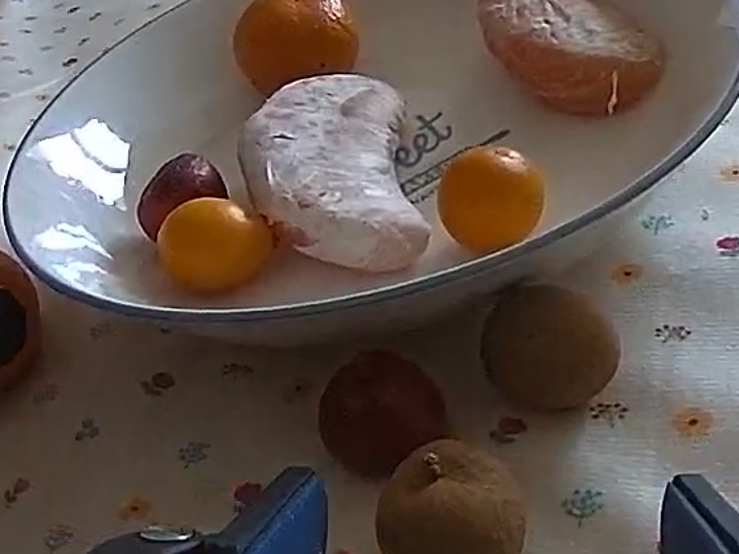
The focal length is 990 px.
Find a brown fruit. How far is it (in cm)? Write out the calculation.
Pixel: (451, 522)
Endpoints: (376, 520), (525, 520)
Apparent span = 525 - 376 = 149 px
Real span ≈ 2.6 cm
Depth = focal length * real span / apparent span = 990 * 2.6 / 149 = 17.3 cm
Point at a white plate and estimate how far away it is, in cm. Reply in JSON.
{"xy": [165, 93], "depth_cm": 31.5}
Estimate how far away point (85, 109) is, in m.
0.293
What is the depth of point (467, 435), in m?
0.203
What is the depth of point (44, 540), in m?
0.199
